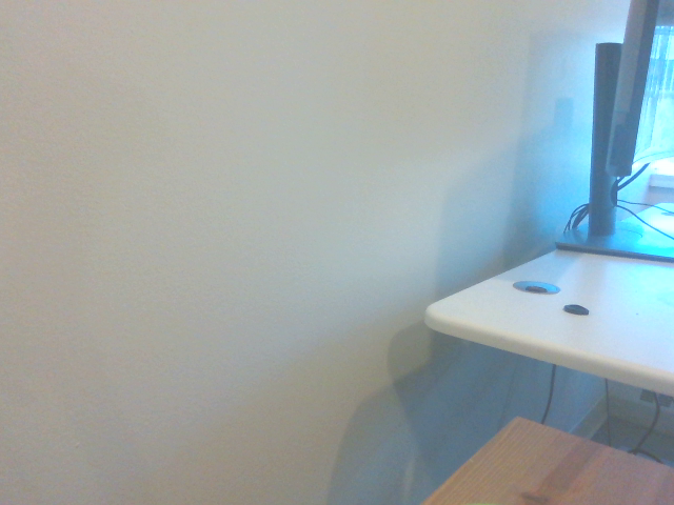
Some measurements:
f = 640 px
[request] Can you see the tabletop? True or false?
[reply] true
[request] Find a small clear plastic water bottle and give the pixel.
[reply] no small clear plastic water bottle in view
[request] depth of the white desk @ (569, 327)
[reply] approximately 0.800 meters
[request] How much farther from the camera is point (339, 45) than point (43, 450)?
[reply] approximately 0.200 meters
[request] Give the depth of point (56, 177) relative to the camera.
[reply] approximately 0.493 meters
